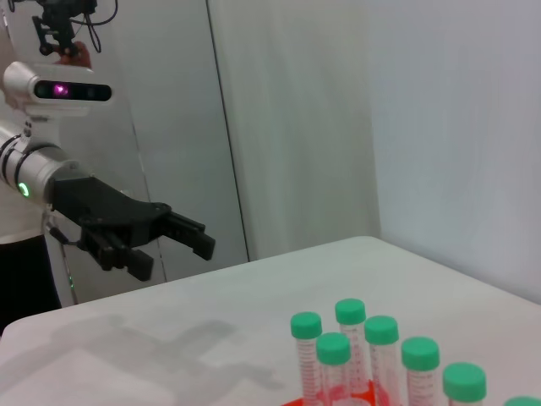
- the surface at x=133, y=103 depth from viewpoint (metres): 1.88
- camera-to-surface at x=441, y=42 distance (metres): 0.66
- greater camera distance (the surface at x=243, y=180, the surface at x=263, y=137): surface at x=243, y=180
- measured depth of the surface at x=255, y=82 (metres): 1.61
